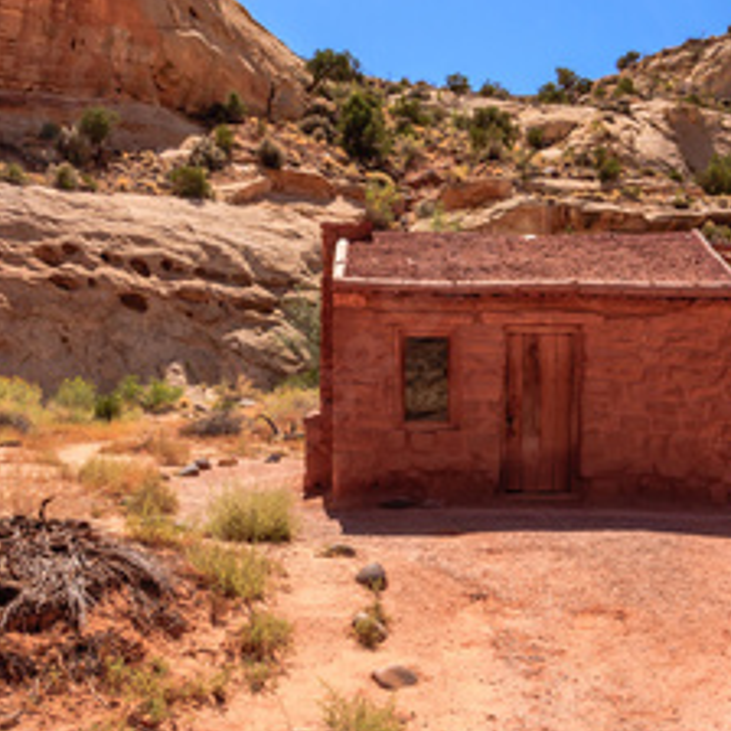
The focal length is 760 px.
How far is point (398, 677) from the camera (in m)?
4.629
